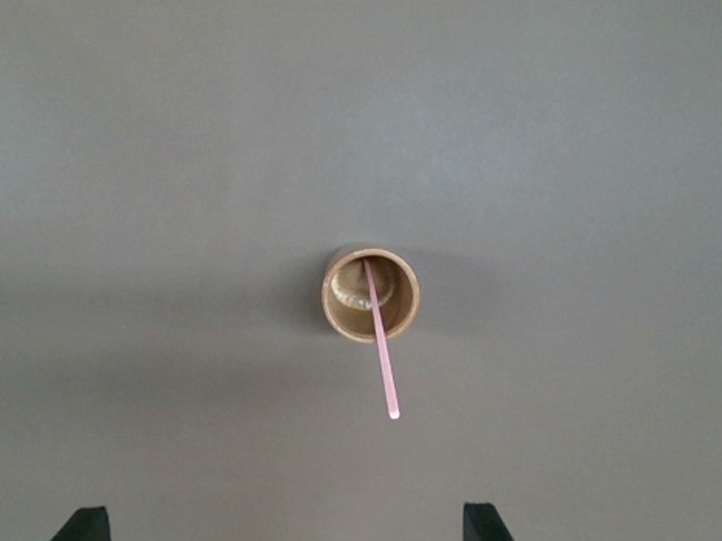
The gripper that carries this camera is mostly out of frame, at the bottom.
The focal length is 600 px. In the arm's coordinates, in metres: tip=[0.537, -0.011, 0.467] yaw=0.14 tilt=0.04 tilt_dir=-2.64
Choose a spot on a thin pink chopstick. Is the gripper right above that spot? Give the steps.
Thin pink chopstick: pixel (373, 294)
Going straight down, the gripper lands at: (325, 314)
Offset right in the picture ≈ 0.044 m
Offset up in the picture ≈ 0.007 m
Picture right, in the arm's axes = (cos(yaw), sin(yaw)) = (cos(0.14), sin(0.14)) = (0.990, 0.140)
Picture up, in the arm's axes = (-sin(yaw), cos(yaw)) = (-0.140, 0.990)
Move = offset right × picture right + offset up × picture up = 0.044 × (0.990, 0.140) + 0.007 × (-0.140, 0.990) = (0.043, 0.013) m
Target = tip + move = (0.537, -0.011) + (0.043, 0.013) = (0.580, 0.002) m
Distance to move = √(0.043² + 0.013²) = 0.045 m
Lined up (within 0.02 m)? 0.045 ≥ 0.02, so no
